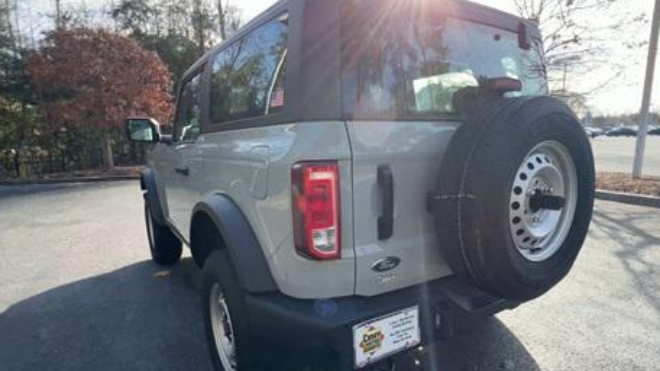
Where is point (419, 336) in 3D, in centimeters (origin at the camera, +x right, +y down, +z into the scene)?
(41, 69, 177)

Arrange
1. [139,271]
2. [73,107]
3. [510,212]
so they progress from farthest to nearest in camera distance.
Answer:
[73,107], [139,271], [510,212]

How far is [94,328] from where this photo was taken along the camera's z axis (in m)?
3.32

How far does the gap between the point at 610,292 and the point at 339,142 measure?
10.7 feet

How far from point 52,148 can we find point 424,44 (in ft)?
68.6

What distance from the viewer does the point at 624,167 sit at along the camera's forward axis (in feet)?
44.6

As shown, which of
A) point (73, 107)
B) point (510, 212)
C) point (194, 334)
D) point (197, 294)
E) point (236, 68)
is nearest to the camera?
point (510, 212)

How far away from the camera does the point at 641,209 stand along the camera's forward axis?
6.63m

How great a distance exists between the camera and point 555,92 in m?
10.3

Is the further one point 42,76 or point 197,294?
point 42,76

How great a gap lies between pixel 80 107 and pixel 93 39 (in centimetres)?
266

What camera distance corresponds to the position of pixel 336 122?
1.69 m

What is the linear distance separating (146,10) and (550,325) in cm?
2431

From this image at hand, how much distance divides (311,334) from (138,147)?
67.9 feet

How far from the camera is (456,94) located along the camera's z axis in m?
2.10

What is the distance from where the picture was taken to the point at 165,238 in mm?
4713

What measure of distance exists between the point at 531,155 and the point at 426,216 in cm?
63

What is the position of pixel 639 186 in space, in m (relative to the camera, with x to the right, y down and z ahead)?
(6.51, 0.02, 8.04)

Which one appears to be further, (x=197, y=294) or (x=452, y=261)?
(x=197, y=294)

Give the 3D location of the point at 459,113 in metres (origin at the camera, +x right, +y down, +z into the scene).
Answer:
(0.68, -0.37, 2.08)

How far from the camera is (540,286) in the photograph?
186 cm

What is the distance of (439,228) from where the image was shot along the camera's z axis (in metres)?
1.82

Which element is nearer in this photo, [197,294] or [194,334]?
[194,334]
